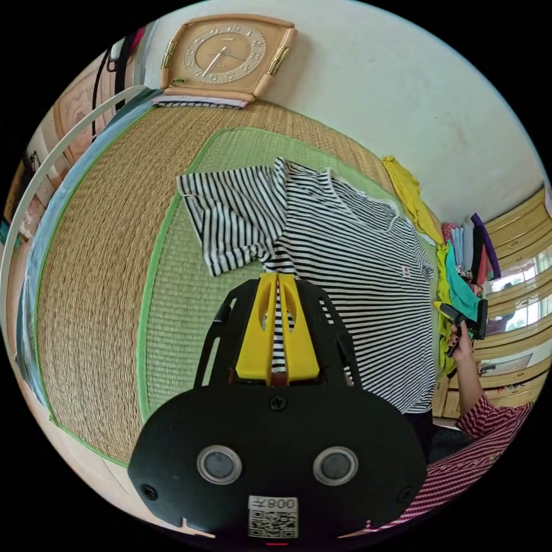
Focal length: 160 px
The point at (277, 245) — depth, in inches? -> Roughly 11.8in.
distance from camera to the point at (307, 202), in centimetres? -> Depth: 35.6cm.
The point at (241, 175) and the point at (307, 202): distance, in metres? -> It's about 0.167m.
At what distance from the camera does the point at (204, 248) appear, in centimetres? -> Estimated at 25.3cm.
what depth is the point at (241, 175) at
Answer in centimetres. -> It's 31.4cm away.
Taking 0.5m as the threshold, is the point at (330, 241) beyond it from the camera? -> nope
